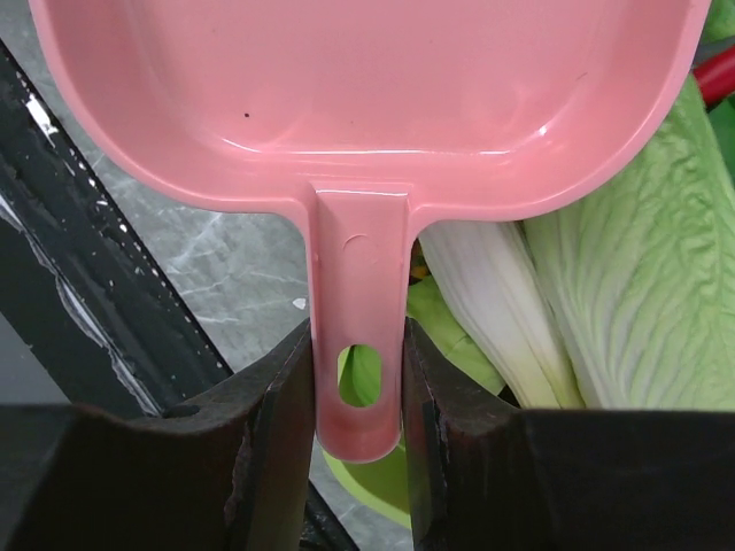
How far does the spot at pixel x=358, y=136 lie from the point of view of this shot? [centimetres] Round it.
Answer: Looks like 12 centimetres.
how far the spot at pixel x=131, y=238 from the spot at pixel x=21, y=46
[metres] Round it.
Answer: Around 0.15 metres.
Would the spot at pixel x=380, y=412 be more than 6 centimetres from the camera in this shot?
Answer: Yes
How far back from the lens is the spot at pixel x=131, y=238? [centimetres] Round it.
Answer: Approximately 33 centimetres.
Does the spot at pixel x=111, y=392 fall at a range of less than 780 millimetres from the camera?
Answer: Yes
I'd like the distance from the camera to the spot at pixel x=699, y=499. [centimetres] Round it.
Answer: Approximately 3 centimetres.
